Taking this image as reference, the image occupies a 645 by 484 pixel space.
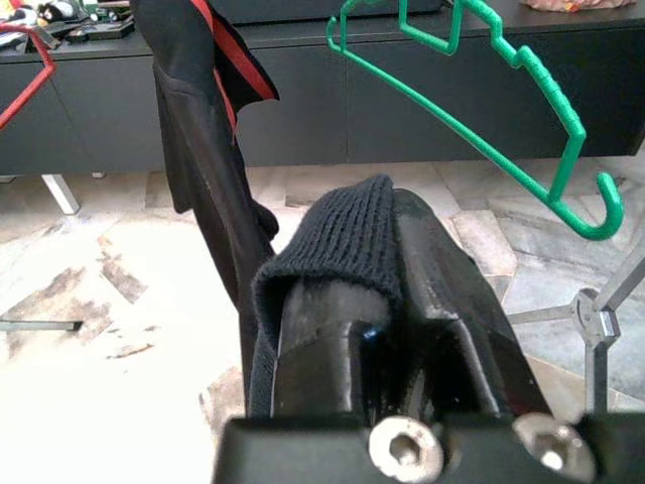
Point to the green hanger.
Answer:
(504,90)

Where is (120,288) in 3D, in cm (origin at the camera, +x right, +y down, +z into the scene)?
(-56.0, 14.9, 114.8)

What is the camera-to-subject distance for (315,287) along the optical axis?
0.211 ft

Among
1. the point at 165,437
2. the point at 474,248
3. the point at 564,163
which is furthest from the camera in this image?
the point at 474,248

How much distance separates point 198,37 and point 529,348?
939 mm

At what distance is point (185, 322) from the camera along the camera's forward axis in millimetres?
1045

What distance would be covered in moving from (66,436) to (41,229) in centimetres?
80.2

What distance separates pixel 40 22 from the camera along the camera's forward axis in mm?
1200

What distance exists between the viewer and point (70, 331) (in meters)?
1.045

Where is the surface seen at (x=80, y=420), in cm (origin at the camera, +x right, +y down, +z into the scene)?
(-50.9, 39.3, 86.7)

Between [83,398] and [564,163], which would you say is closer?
[564,163]

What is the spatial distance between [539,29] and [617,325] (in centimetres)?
64.0

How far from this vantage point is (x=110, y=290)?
3.752ft

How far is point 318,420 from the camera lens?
5.6cm

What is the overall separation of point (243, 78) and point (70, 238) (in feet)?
4.071

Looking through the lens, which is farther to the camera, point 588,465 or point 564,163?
point 564,163

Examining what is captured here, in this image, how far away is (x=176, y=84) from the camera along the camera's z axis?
262 mm

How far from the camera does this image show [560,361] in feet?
2.921
